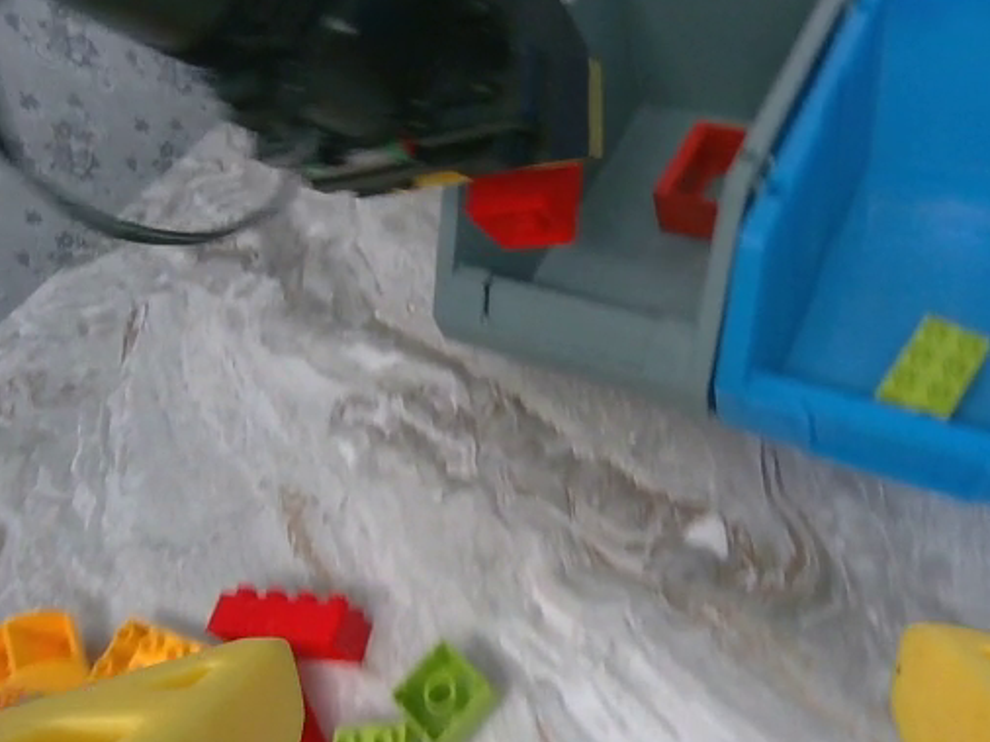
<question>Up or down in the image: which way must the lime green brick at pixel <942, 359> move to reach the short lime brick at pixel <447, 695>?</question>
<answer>down</answer>
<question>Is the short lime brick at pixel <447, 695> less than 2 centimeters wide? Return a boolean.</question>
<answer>false</answer>
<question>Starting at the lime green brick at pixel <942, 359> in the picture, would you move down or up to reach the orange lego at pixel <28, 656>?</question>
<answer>down</answer>
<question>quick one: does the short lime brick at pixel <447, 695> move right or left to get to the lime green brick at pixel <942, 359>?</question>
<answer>right</answer>
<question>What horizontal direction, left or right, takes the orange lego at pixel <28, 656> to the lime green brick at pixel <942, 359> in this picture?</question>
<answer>right</answer>
